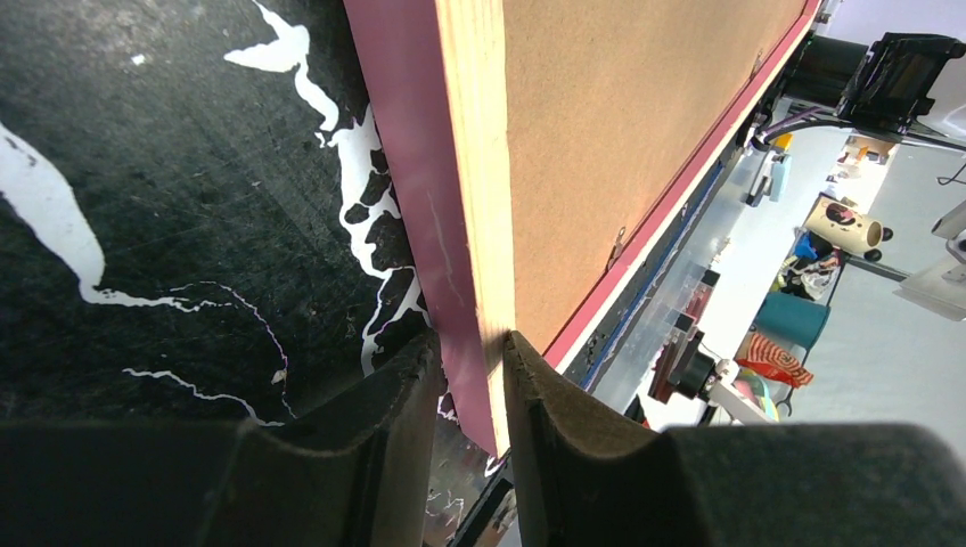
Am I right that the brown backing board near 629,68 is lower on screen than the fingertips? No.
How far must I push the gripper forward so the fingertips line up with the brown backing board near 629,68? 8.0 cm.
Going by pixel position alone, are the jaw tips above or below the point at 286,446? Above.
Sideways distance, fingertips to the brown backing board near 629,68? Right 5.5 cm.
